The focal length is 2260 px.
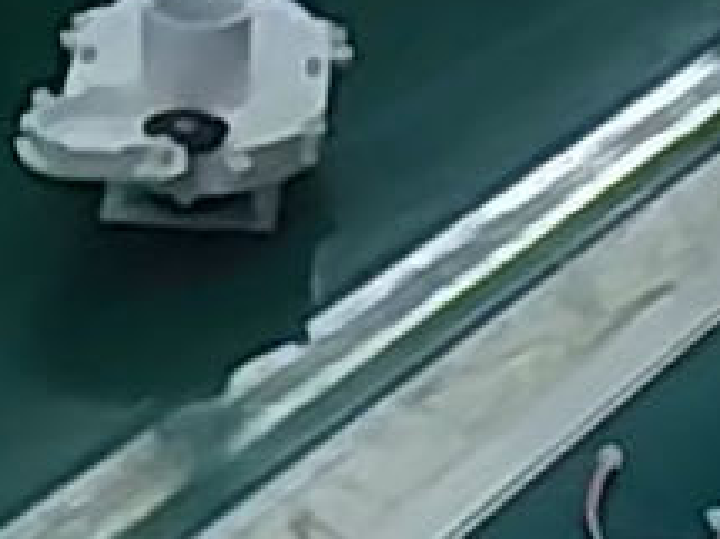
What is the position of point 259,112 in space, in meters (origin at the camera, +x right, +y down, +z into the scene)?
(-0.024, -0.038, 0.552)

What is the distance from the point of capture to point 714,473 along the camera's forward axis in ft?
1.560

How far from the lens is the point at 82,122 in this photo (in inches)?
20.60

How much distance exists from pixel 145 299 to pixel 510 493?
13.5cm

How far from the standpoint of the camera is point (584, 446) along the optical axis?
1.575 ft

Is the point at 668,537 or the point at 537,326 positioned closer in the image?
the point at 668,537

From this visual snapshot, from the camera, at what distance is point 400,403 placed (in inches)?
19.55

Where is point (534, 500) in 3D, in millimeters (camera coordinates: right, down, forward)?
(35, 47, 464)

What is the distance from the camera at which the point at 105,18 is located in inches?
22.70

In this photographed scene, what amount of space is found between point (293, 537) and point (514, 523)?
0.045 m

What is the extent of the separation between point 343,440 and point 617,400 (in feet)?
0.210

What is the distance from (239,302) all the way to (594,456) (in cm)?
12.4

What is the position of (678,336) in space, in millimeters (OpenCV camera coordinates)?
(73, 15, 525)

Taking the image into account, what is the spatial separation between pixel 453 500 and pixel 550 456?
0.093ft

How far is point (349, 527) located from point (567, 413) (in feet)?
0.220

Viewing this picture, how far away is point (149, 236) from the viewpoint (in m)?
0.560

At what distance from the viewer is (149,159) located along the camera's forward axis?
521 mm

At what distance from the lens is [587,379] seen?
0.507 m

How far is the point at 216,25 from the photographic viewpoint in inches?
21.41

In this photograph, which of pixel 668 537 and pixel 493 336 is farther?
pixel 493 336
